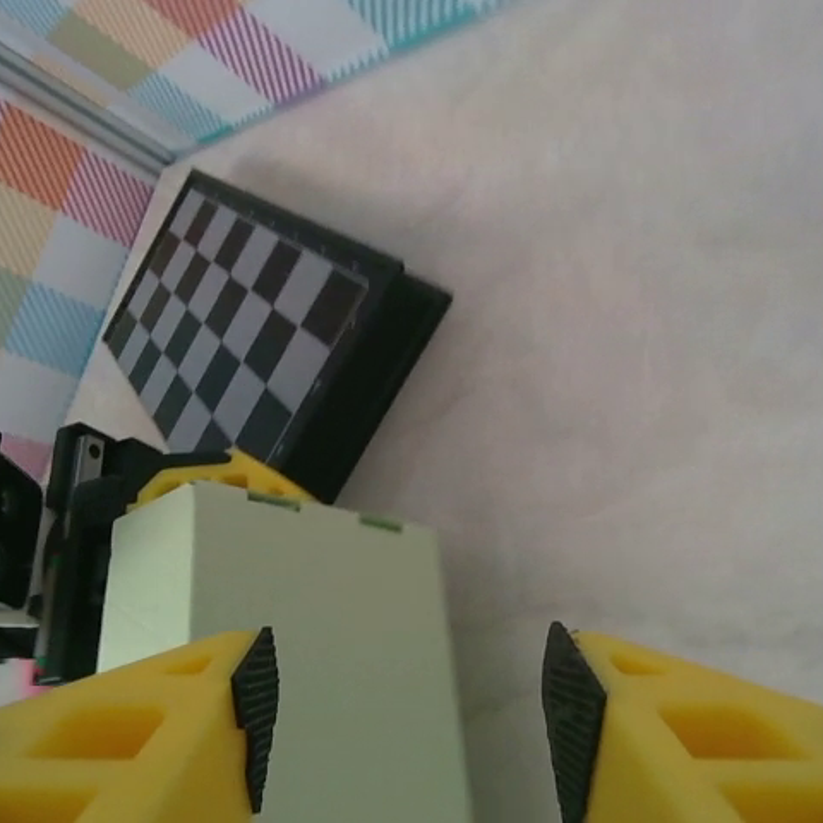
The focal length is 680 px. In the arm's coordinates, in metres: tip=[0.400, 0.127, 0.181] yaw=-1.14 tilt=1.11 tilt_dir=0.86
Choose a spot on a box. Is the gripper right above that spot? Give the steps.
Box: pixel (290, 618)
Spot straight below the gripper: (768, 722)
Offset right in the picture ≈ -0.096 m
Offset up in the picture ≈ 0.029 m
Picture right, in the arm's axes = (cos(yaw), sin(yaw)) = (cos(-1.14), sin(-1.14)) = (0.418, -0.909)
Picture up, in the arm's axes = (-sin(yaw), cos(yaw)) = (0.909, 0.418)
Move = offset right × picture right + offset up × picture up = -0.096 × (0.418, -0.909) + 0.029 × (0.909, 0.418) = (-0.014, 0.099) m
New position = tip + move = (0.400, 0.127) + (-0.014, 0.099) = (0.386, 0.226) m
Distance to move = √((-0.014)² + 0.099²) = 0.100 m
Lined up (within 0.02 m)? 0.100 ≥ 0.02, so no
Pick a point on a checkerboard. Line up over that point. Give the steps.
Checkerboard: pixel (247, 335)
Spot straight below the gripper: (768, 722)
Offset right in the picture ≈ -0.244 m
Offset up in the picture ≈ 0.237 m
Picture right, in the arm's axes = (cos(yaw), sin(yaw)) = (cos(-1.14), sin(-1.14)) = (0.418, -0.909)
Picture up, in the arm's axes = (-sin(yaw), cos(yaw)) = (0.909, 0.418)
Move = offset right × picture right + offset up × picture up = -0.244 × (0.418, -0.909) + 0.237 × (0.909, 0.418) = (0.113, 0.321) m
New position = tip + move = (0.400, 0.127) + (0.113, 0.321) = (0.513, 0.448) m
Distance to move = √(0.113² + 0.321²) = 0.340 m
Lined up before the move (within 0.02 m)? 0.340 ≥ 0.02, so no
